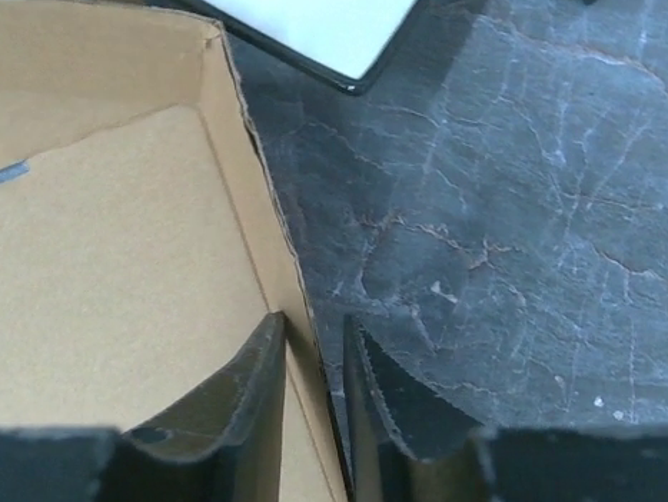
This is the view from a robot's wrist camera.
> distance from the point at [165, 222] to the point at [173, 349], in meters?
0.038 meters
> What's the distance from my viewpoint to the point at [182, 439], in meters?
0.073 meters
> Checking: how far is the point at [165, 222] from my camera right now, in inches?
6.4 inches
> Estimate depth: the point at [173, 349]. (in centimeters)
16.7 centimeters
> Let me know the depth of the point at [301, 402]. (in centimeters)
17.1 centimeters
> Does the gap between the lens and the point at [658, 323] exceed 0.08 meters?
Yep
